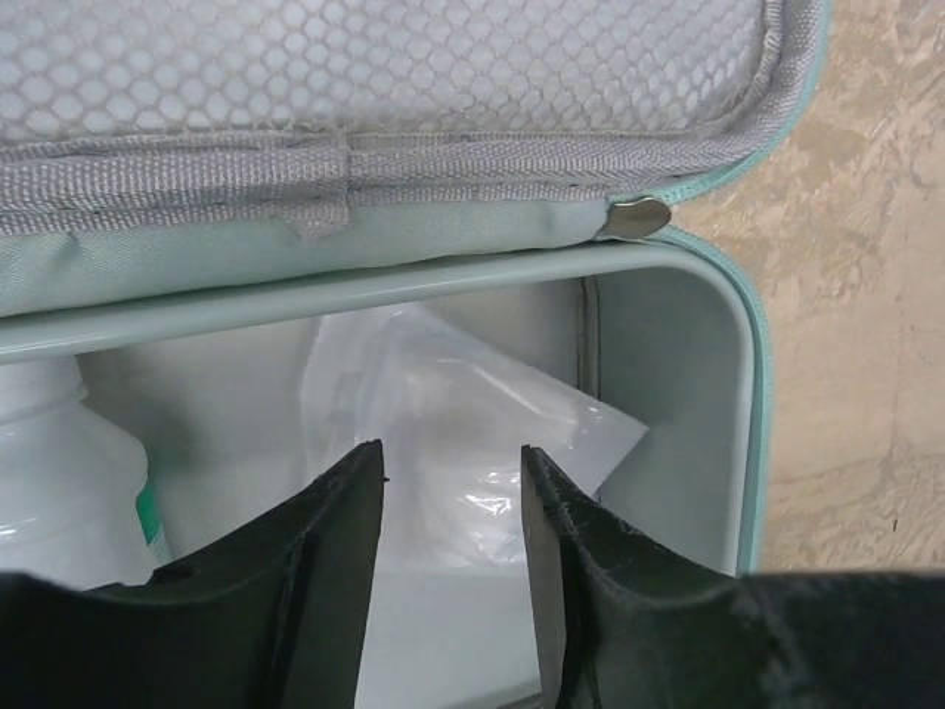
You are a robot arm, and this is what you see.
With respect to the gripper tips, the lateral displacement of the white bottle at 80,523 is 8.4 cm to the left.
